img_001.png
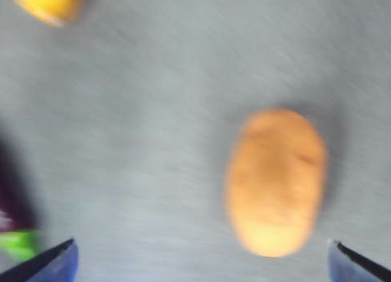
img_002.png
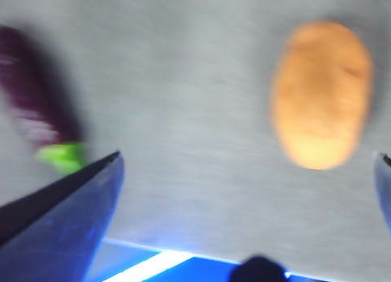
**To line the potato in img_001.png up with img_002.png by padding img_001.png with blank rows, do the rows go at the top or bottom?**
bottom

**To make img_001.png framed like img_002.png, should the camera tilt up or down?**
down

